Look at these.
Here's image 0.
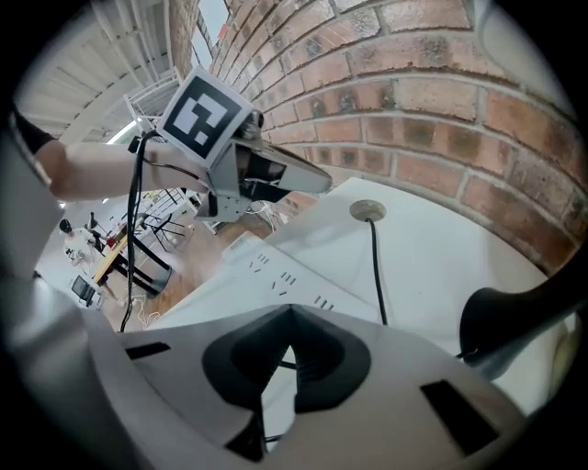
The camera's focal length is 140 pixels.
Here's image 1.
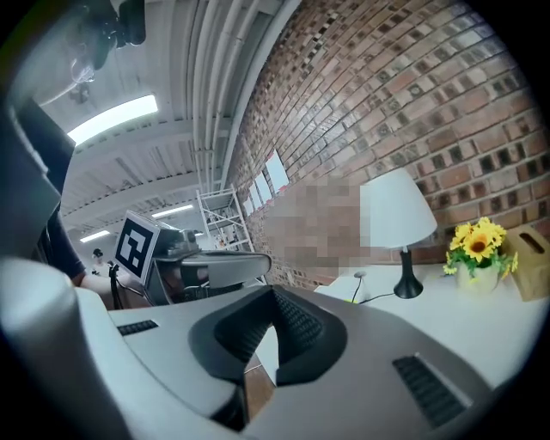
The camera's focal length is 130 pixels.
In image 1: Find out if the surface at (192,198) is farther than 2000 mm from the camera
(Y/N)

Y

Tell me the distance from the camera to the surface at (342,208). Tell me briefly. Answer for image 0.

The depth of the surface at (342,208) is 224 mm.

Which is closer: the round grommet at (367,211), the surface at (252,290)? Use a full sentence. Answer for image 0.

Weighing the round grommet at (367,211) against the surface at (252,290) for camera distance, the nearer is the surface at (252,290).

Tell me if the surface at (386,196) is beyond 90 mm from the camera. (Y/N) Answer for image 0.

Y

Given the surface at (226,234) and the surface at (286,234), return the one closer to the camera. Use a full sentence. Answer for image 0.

Checking the surface at (226,234) against the surface at (286,234), the one with less depth is the surface at (286,234).

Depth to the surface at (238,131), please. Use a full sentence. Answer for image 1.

The surface at (238,131) lies at roughly 1407 mm from the camera.

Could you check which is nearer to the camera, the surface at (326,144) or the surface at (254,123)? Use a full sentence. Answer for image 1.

Of the surface at (326,144) and the surface at (254,123), the shallower in depth is the surface at (326,144).

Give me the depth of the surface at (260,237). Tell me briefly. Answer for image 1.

The surface at (260,237) is at a depth of 1642 mm.

